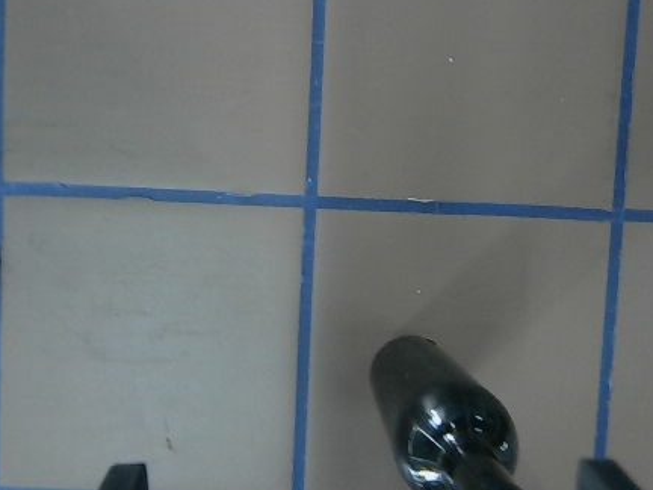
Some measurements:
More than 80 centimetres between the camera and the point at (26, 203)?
nope

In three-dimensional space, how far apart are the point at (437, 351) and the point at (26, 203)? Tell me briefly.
32.7 centimetres or so.

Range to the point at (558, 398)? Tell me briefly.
I'd say 56.3 centimetres.

